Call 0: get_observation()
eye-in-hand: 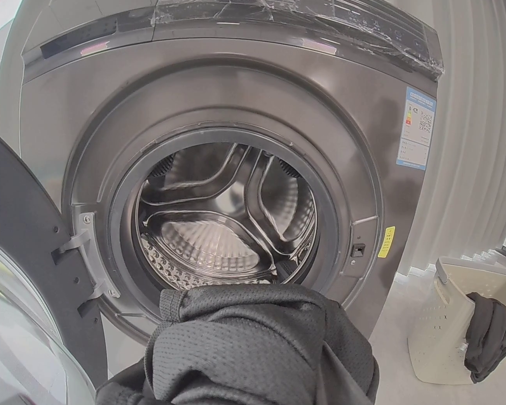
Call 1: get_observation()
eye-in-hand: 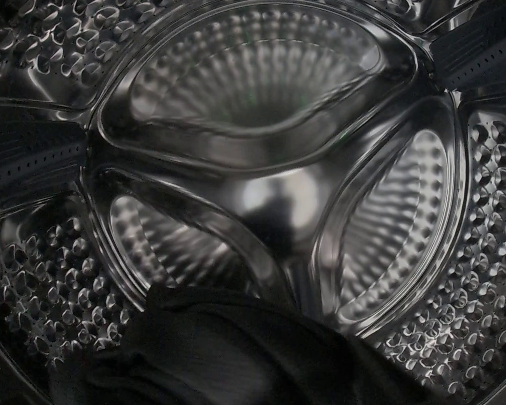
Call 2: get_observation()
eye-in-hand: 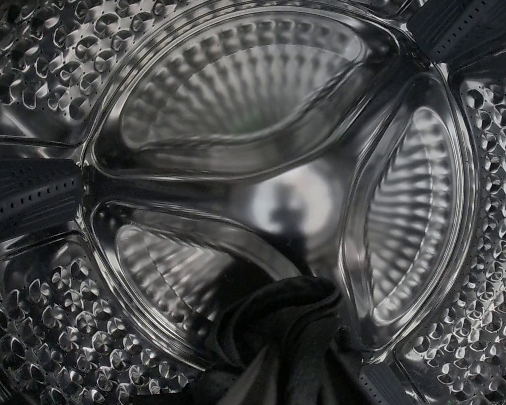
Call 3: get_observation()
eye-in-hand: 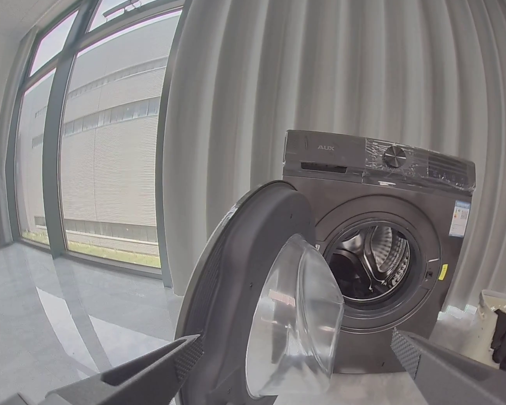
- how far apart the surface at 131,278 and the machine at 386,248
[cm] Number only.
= 166.1
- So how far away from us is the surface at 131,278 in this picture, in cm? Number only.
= 135.9
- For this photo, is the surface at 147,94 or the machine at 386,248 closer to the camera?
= machine at 386,248
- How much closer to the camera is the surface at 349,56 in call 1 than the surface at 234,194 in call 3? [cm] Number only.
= 79.7
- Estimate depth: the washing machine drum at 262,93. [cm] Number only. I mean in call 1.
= 20.2
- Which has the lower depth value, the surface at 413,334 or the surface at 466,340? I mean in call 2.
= surface at 466,340
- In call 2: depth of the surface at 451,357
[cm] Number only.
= 11.9
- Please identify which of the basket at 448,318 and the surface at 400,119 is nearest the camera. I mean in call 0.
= surface at 400,119
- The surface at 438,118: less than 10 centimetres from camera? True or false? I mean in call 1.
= False.
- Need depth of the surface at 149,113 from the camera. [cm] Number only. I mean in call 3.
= 131.5
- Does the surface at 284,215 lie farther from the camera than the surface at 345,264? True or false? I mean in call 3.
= False.
